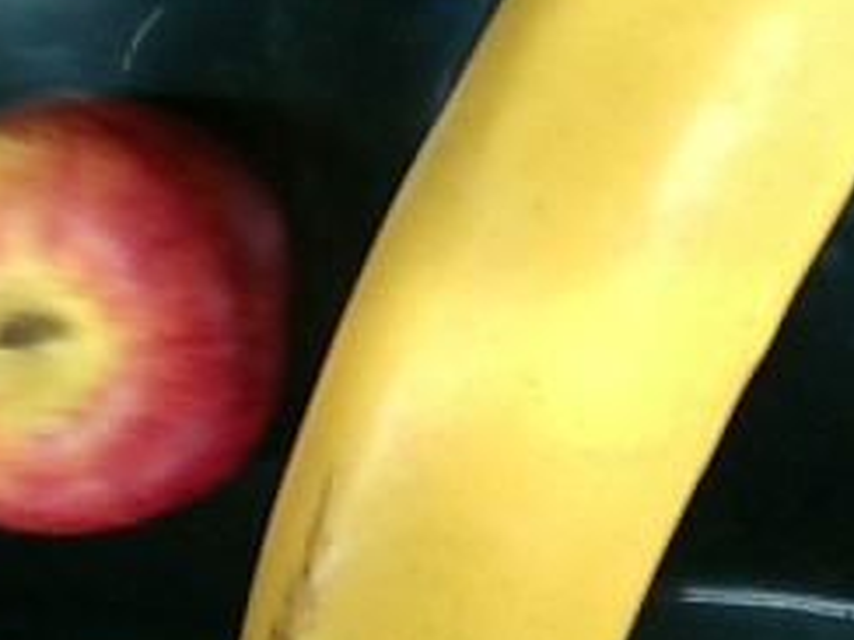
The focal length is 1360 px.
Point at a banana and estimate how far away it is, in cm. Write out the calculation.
Position in the image: (544, 400)
Opposite edges: (346, 316), (709, 454)
Size in the image = √((709 − 346)² + (454 − 316)²) = 388 px
Real size ≈ 3.7 cm
Distance = focal length × real size ÷ size in the image = 1360 × 3.7 ÷ 388 = 13.0 cm
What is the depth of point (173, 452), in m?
0.209
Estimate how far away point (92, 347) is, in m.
0.202
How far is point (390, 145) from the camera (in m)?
0.264
